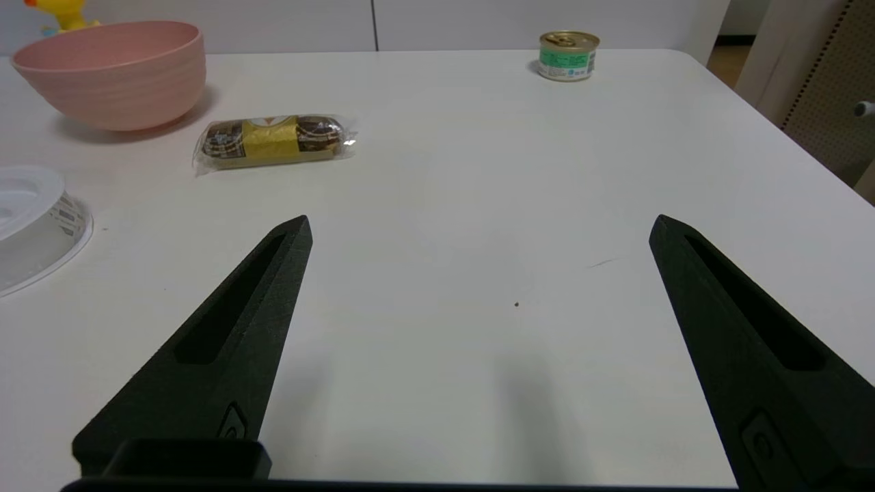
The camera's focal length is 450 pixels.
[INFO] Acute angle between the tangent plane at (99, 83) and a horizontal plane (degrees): 76 deg
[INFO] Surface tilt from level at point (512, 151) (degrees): 0 deg
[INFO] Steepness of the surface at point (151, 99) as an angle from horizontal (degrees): 68 deg
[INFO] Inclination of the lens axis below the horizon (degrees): 41 deg
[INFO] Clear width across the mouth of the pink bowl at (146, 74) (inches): 5.4 in
